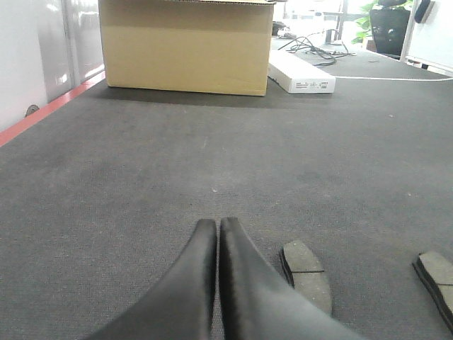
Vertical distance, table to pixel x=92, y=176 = 0.0 cm
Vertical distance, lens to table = 24.6 cm
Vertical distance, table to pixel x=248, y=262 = 18.4 cm
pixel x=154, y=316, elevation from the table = 19.0 cm
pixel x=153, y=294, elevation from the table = 18.7 cm
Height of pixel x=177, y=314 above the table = 19.0 cm
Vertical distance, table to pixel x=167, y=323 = 19.0 cm
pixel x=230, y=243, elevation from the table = 18.2 cm
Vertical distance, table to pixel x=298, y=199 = 0.0 cm
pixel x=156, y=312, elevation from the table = 18.9 cm
